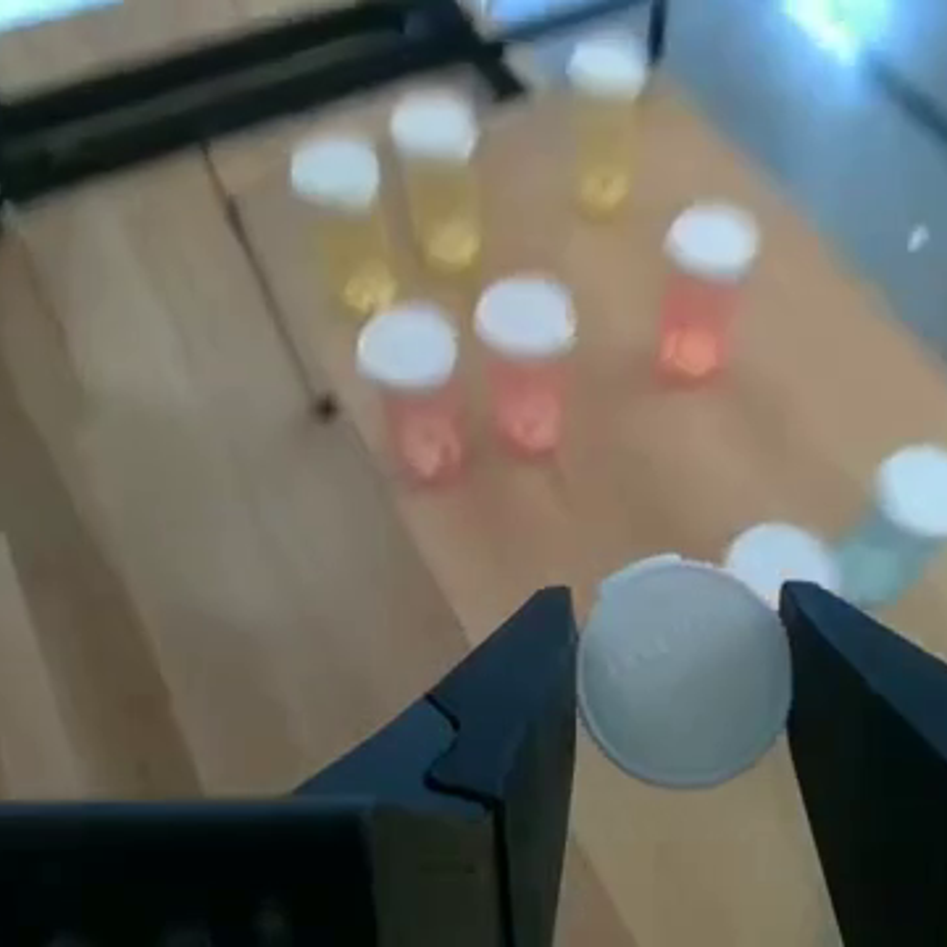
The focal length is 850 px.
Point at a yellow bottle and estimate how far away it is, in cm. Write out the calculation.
Location: (338, 169)
Endpoints: (313, 231), (383, 221)
Size in pixels = √((383 - 313)² + (231 - 221)²) = 71 px
Physical size ≈ 2.2 cm
Distance = focal length · physical size / size in pixels = 850 · 2.2 / 71 = 26.3 cm
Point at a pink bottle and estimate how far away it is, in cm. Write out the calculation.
Location: (711, 240)
Endpoints: (670, 284), (738, 303)
Size in pixels = √((738 - 670)² + (303 - 284)²) = 71 px
Physical size ≈ 2.3 cm
Distance = focal length · physical size / size in pixels = 850 · 2.3 / 71 = 27.5 cm
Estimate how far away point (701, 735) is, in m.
0.099
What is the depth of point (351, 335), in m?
0.305
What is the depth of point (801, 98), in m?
1.941
